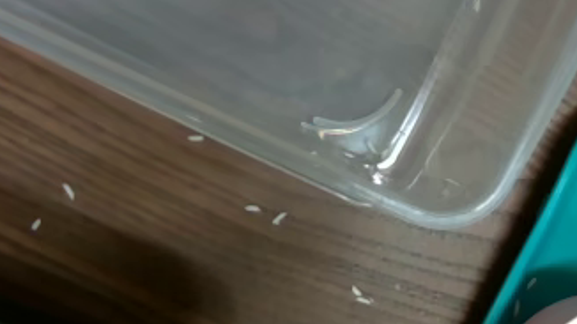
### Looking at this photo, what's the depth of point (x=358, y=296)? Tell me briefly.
The camera sees point (x=358, y=296) at a depth of 24.4 centimetres.

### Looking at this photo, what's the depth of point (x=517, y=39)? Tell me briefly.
The camera sees point (x=517, y=39) at a depth of 24.2 centimetres.

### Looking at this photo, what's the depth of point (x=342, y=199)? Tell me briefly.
The camera sees point (x=342, y=199) at a depth of 24.3 centimetres.

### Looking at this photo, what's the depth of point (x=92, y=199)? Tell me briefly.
The camera sees point (x=92, y=199) at a depth of 24.0 centimetres.

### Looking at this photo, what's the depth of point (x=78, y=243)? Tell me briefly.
The camera sees point (x=78, y=243) at a depth of 24.1 centimetres.

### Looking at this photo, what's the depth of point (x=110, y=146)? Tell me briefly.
The camera sees point (x=110, y=146) at a depth of 24.0 centimetres.

